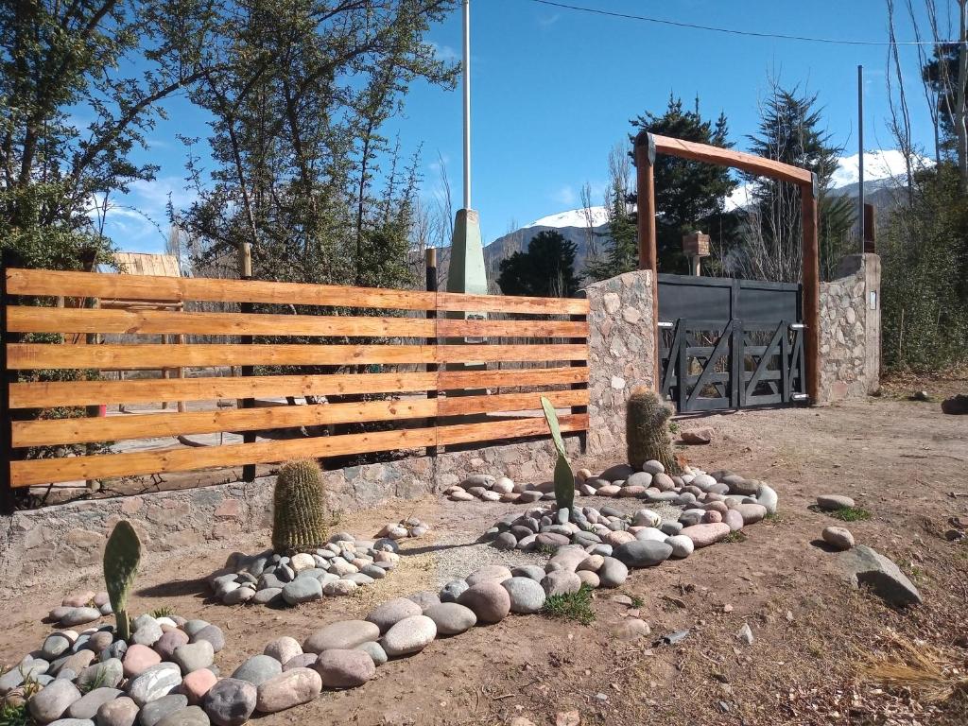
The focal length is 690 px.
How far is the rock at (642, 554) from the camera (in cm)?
402.0
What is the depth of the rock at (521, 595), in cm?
343.4
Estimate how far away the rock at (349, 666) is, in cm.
276.0
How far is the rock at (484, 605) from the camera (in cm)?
333.2
